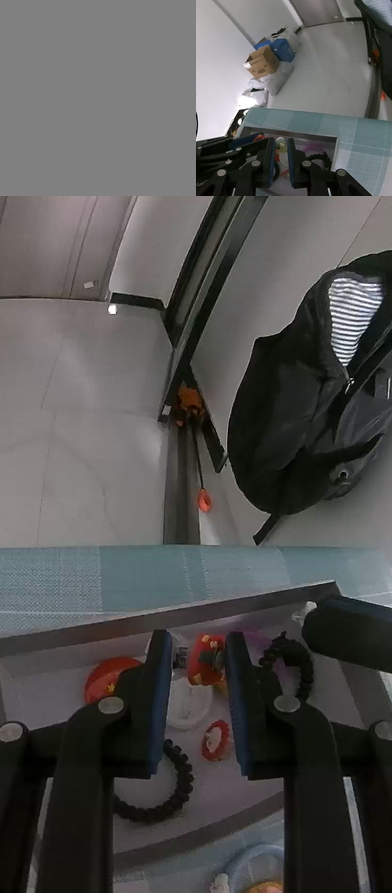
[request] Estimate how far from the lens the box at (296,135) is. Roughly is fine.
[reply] about 161 millimeters
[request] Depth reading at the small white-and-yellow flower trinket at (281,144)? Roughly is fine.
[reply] about 118 millimeters
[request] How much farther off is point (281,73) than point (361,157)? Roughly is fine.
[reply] about 907 millimeters
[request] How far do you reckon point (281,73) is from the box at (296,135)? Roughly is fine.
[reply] about 936 millimeters
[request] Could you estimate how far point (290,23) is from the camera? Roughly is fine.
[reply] about 1773 millimeters
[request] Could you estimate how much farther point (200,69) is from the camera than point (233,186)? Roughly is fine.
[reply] about 647 millimeters
